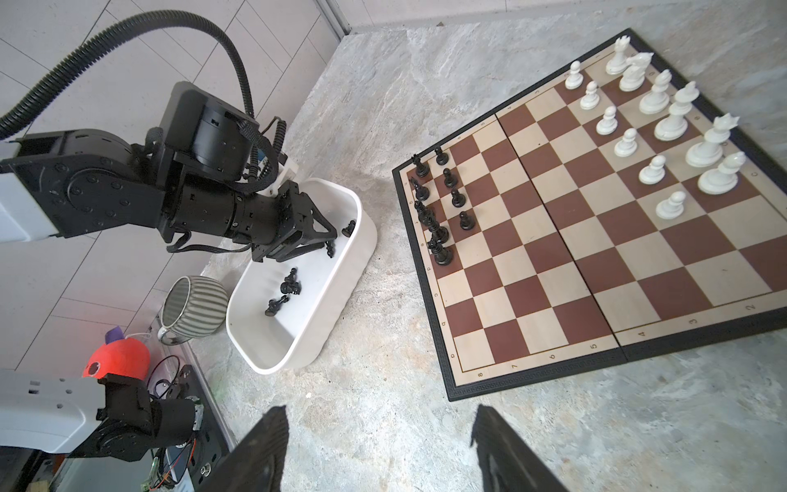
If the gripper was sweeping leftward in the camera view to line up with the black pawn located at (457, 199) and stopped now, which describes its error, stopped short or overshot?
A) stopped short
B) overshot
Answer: B
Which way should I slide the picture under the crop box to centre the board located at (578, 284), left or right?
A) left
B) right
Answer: A
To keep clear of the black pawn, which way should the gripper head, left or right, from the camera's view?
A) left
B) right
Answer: A
